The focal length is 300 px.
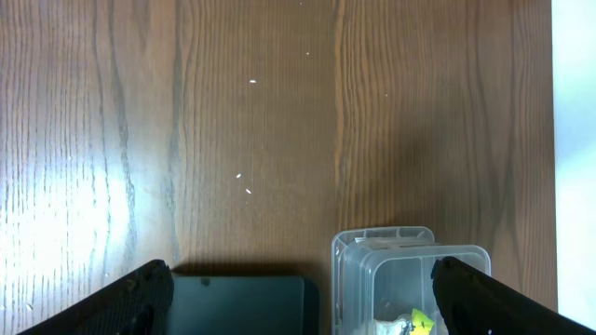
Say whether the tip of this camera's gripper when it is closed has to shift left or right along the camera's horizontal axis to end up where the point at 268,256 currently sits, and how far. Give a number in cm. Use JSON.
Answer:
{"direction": "left", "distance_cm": 3.8}

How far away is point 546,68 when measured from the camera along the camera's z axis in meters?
0.462

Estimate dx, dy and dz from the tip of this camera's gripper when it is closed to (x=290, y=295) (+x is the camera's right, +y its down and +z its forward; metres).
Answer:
(-0.012, 0.118, 0.264)

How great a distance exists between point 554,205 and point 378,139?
0.307 metres

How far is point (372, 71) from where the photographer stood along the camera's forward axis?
40.0 centimetres

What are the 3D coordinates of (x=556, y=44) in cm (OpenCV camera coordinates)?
(39.2, -19.2, 46.0)

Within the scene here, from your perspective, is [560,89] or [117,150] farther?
[560,89]

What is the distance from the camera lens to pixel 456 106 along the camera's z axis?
42.7 cm

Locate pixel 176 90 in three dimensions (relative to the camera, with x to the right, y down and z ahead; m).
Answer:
(-0.144, -0.090, 0.347)

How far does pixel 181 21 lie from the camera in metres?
0.350

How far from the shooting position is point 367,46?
400 millimetres

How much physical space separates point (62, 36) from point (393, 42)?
1.291ft

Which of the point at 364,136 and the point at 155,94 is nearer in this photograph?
the point at 155,94

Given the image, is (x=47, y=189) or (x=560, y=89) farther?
(x=560, y=89)

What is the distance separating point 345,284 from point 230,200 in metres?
0.174

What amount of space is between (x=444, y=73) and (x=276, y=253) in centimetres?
33.7

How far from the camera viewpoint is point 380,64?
40.3cm

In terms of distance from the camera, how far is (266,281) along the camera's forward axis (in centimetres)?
35.4

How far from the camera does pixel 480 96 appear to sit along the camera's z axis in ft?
1.430

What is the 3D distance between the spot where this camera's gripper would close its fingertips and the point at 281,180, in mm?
277

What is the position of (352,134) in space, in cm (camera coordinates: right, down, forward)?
(6.6, -4.4, 39.2)

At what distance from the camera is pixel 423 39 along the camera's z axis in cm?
41.8

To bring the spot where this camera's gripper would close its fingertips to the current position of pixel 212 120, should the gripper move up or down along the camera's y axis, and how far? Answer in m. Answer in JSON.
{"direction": "up", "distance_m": 0.090}

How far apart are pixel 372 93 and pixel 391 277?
0.796 feet

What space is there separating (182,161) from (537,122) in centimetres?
51.3
